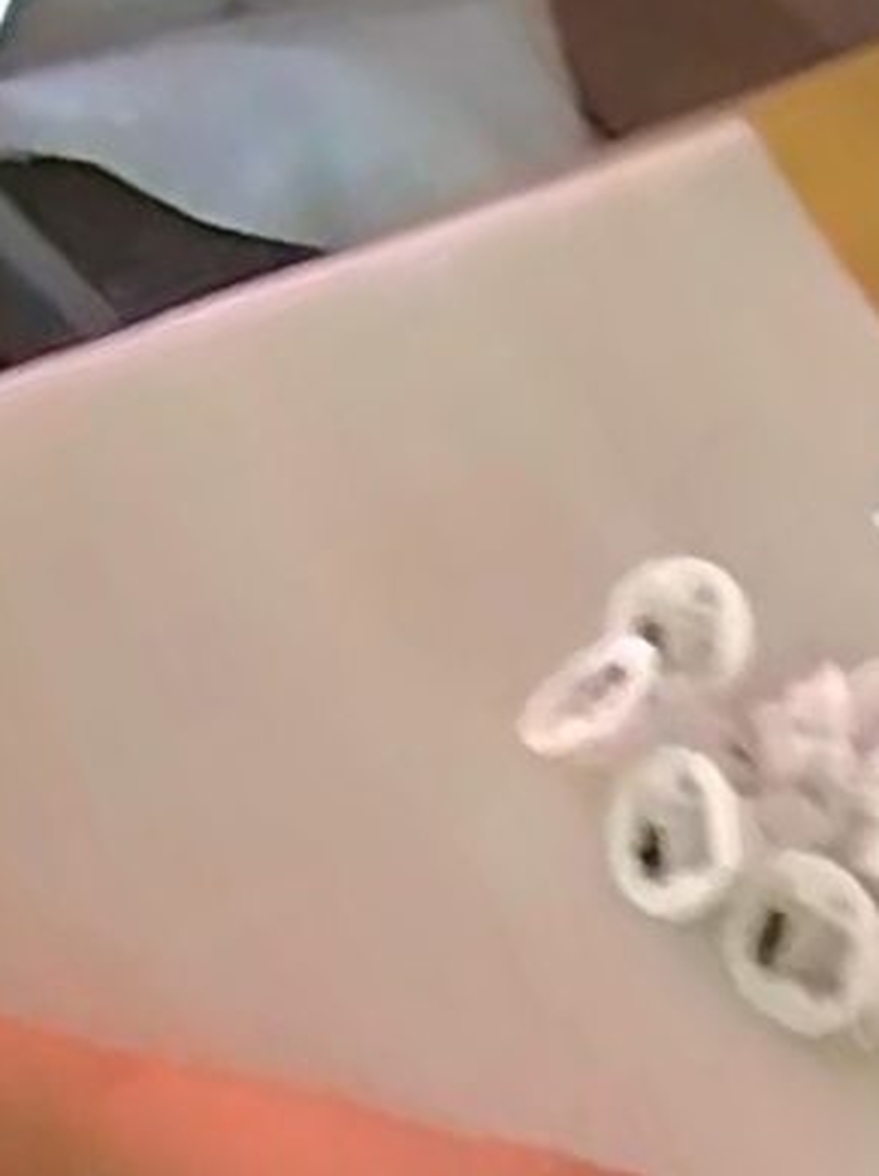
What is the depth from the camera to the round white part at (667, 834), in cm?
38.7
